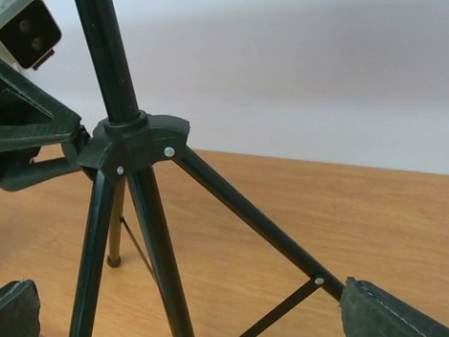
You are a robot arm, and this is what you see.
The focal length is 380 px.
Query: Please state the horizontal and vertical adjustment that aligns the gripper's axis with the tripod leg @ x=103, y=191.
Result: 1.9 inches to the left / 1.2 inches down
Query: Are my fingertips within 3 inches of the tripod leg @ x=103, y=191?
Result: No
